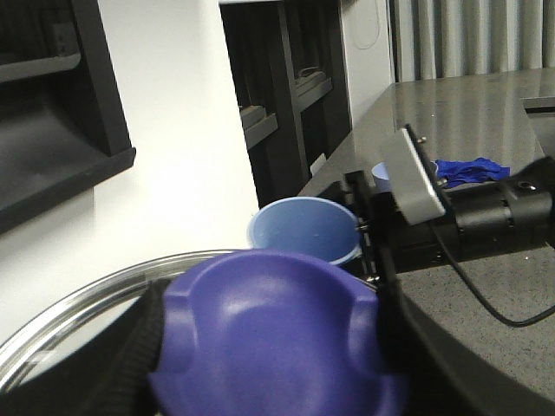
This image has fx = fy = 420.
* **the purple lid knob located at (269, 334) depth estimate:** 4 in
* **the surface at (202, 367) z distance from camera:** 4 in
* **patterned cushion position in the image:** no patterned cushion visible
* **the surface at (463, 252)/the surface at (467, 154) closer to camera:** the surface at (463, 252)
